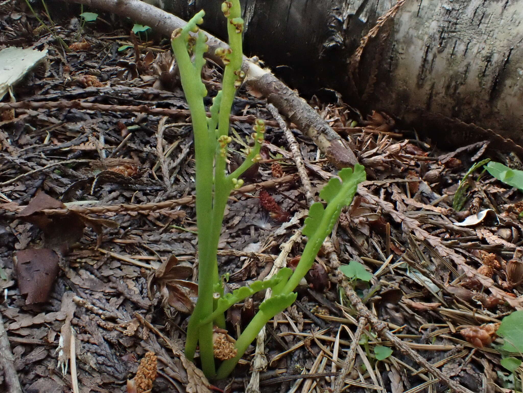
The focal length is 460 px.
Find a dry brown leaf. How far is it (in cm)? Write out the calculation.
Position in the image: (60, 223)
Edge pixels: (22, 210), (116, 226)
Size in pixels = sqrt((116 - 22)**2 + (226 - 210)**2) = 95 px
Real size ~ 2.7 cm
Distance from the camera = focal length * real size / size in pixels = 460 * 2.7 / 95 = 13.1 cm
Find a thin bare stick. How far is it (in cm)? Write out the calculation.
Position in the image: (295, 154)
Edge pixels: (271, 104), (313, 202)
Size in pixels = sqrt((313 - 271)**2 + (202 - 104)**2) = 107 px
Real size ~ 3.7 cm
Distance from the camera = focal length * real size / size in pixels = 460 * 3.7 / 107 = 15.9 cm
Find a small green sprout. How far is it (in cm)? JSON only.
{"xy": [355, 271], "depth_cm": 13.0}
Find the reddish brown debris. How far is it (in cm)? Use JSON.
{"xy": [480, 334], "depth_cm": 12.2}
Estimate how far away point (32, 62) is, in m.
0.187
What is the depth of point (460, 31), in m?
0.180
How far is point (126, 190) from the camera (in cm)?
15.1
